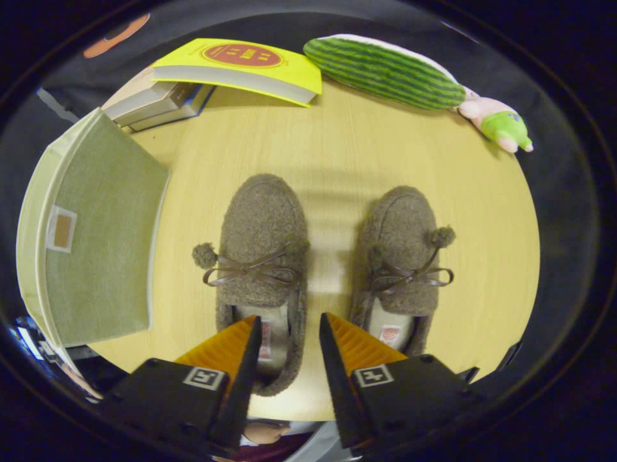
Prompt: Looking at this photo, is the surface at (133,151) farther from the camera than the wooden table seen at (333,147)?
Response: No

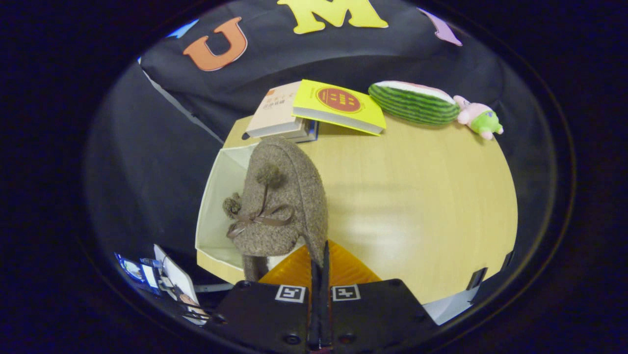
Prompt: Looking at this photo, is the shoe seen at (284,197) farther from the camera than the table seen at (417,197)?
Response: No

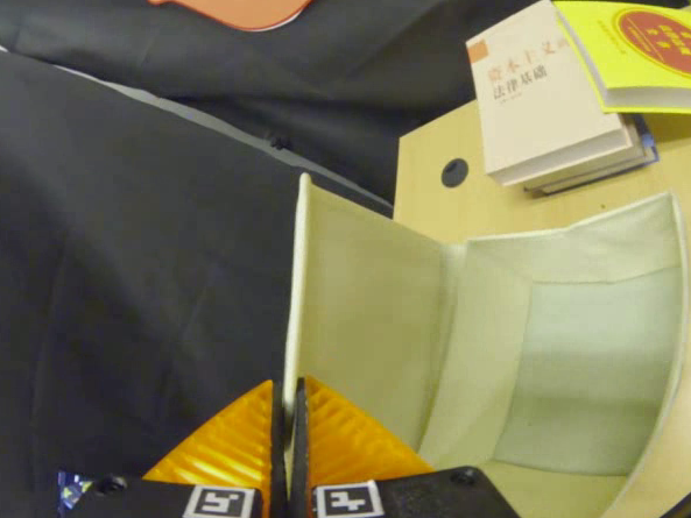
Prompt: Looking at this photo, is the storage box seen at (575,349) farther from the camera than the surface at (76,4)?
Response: No

